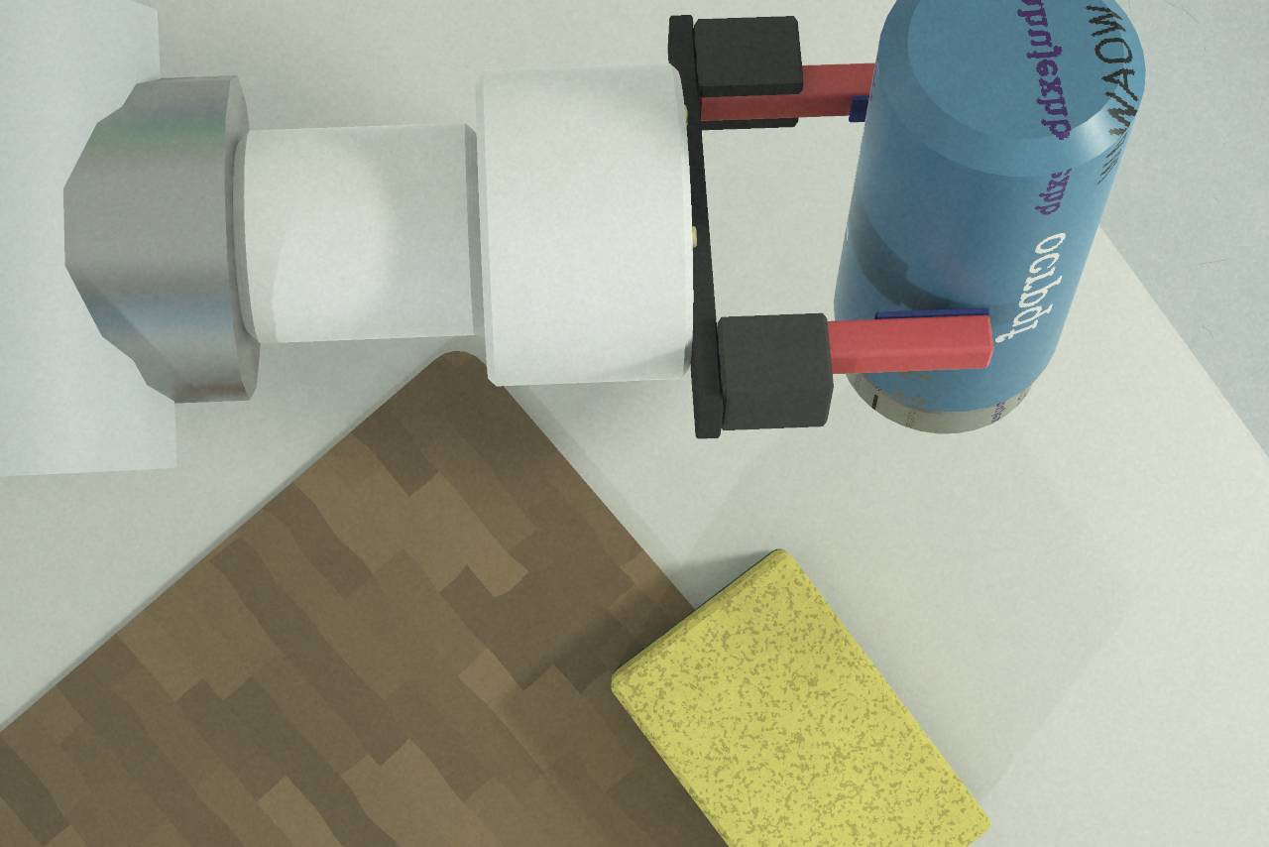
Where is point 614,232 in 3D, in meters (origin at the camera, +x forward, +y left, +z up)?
(0.613, 0.005, 0.044)

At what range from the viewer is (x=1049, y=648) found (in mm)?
813

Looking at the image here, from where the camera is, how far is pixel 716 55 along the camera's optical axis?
662mm

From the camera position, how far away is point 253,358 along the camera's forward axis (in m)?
0.66

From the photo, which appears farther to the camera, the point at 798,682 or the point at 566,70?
the point at 798,682

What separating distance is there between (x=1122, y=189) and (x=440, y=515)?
30.34 inches

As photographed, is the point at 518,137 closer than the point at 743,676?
Yes

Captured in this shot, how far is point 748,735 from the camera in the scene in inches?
30.62

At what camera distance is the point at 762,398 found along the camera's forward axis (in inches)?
24.56

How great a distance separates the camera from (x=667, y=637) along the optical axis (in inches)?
30.80

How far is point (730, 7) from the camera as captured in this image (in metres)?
0.81

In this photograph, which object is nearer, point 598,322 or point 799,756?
point 598,322

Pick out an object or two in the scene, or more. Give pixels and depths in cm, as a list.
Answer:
- sponge [790,725]: 77.8 cm

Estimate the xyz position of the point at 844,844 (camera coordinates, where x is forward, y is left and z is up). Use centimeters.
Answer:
(77.8, -6.2, -12.4)

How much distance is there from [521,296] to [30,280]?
112 millimetres

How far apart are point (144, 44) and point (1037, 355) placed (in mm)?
236

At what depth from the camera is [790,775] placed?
0.78m

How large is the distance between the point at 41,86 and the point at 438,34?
22.7 cm
